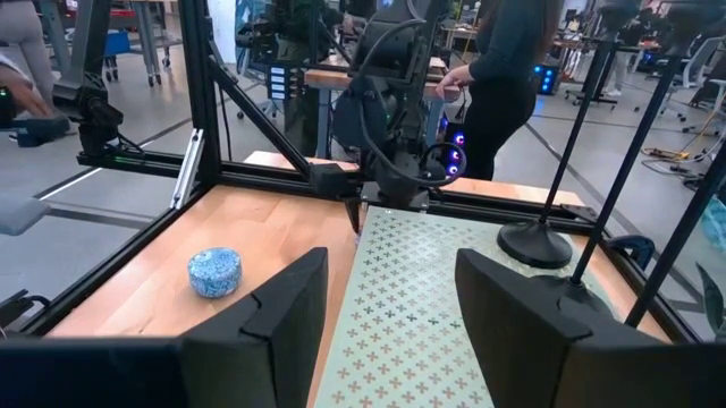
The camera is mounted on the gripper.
Operator: Does the plant sit on the left-hand side of the gripper in this picture? Answer yes or no.
Robot: no
Operator: How far in front of the end effector tip, along its axis, is the plant? Tell me briefly.
Robot: Close to 13.7 centimetres.
